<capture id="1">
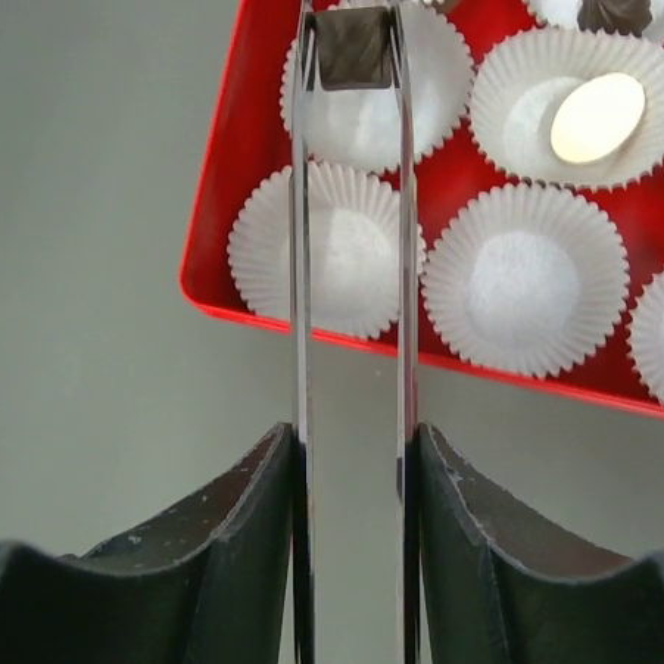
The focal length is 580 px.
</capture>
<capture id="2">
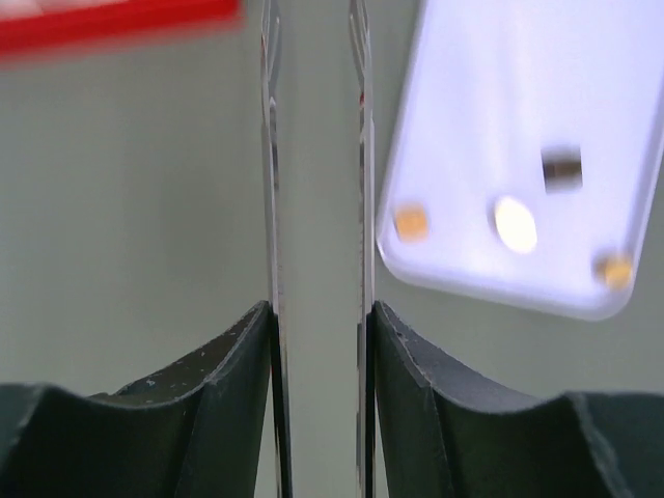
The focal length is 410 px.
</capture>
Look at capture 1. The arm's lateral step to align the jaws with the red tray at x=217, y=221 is 2.2 inches to the left.
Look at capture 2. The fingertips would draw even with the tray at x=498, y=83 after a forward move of 10.6 inches.
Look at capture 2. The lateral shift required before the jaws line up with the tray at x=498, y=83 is 6.1 inches to the right.
